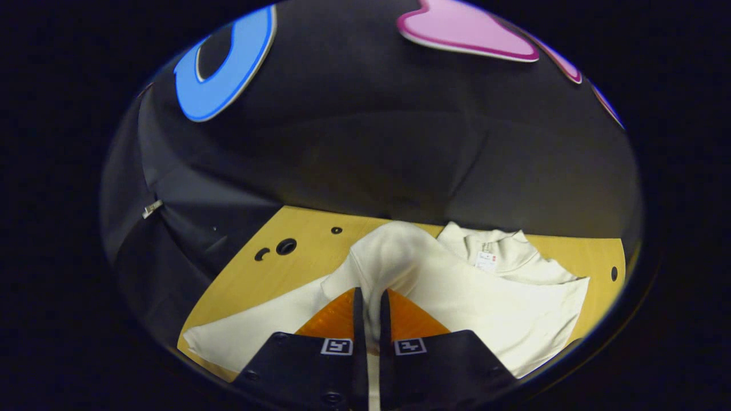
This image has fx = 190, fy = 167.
**Question:** i need the depth for the surface at (434, 188)
Use a full sentence.
**Answer:** The distance between the lens and the surface at (434, 188) is 26.6 cm.

**Question:** i need the depth for the surface at (280, 144)
Use a full sentence.
**Answer:** The distance between the lens and the surface at (280, 144) is 26.8 cm.

**Question:** i need the depth for the surface at (386, 93)
Use a full sentence.
**Answer:** The distance between the lens and the surface at (386, 93) is 15.2 cm.

